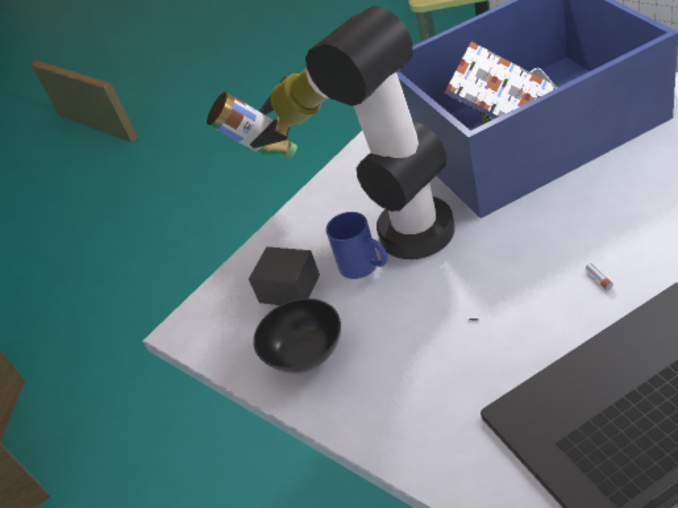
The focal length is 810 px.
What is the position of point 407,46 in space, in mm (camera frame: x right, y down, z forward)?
(96, -291, 1144)

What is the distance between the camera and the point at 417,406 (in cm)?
112.0

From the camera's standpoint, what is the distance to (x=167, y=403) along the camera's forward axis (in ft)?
7.23

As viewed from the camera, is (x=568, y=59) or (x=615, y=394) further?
(x=568, y=59)

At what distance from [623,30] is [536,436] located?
0.78 meters

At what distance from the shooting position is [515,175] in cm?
133.6

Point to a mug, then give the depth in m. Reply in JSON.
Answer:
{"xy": [356, 250], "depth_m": 1.284}

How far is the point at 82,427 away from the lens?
2.22 metres

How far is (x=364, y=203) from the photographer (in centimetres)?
145.8

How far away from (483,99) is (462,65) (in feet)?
0.25

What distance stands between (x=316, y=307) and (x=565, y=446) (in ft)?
1.41

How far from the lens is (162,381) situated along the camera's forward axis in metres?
2.27

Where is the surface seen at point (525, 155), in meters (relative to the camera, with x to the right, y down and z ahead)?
(0.304, -0.160, 1.321)

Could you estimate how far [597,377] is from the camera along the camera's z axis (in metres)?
1.07

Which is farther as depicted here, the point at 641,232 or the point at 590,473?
the point at 641,232

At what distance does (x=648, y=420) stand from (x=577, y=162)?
524mm

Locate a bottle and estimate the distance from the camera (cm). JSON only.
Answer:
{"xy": [244, 125], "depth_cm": 146.8}

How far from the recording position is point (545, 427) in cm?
103.6
